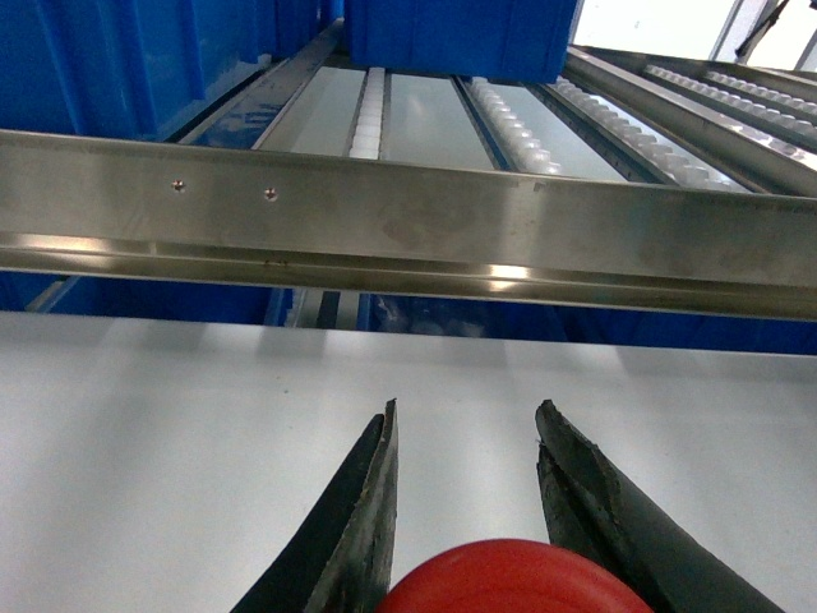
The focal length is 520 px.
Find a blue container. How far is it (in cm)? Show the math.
Pixel: (501, 38)
Edges: (347, 41), (567, 41)
Span in pixels = 567 - 347 = 220 px
Physical span: about 32.2 cm
Distance = focal length * physical span / span in pixels = 520 * 32.2 / 220 = 76.1 cm
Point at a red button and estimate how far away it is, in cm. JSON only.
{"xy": [506, 575], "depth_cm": 6.2}
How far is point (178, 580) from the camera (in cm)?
29.8
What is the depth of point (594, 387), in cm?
44.2
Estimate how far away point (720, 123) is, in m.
0.569
